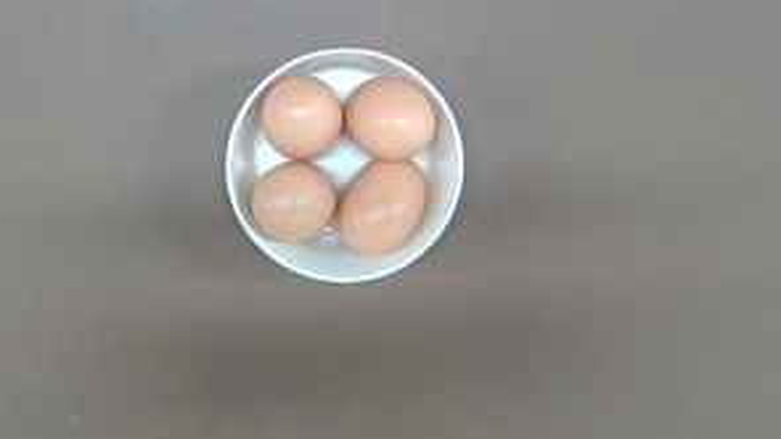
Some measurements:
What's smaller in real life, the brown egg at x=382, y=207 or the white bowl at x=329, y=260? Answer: brown egg
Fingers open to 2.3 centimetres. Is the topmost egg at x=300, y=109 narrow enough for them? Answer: No.
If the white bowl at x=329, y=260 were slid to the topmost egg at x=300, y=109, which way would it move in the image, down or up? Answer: up
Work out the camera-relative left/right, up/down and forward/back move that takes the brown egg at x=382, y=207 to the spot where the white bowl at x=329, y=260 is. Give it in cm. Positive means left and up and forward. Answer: (2.6, -2.8, 1.8)
